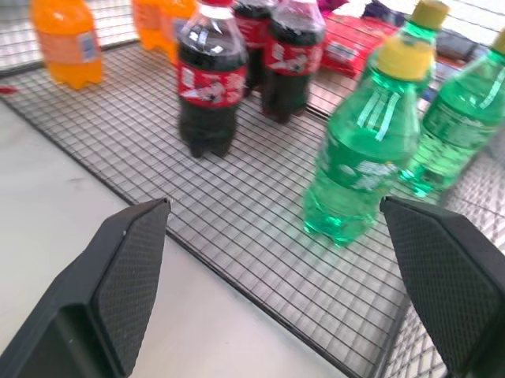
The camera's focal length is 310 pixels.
### How long is the bottle in reality?
Approximately 15.4 cm.

### I want to know how far the bottle is from the camera.
Close to 19.4 cm.

### need width of the bottle
I'd put it at 5.6 cm.

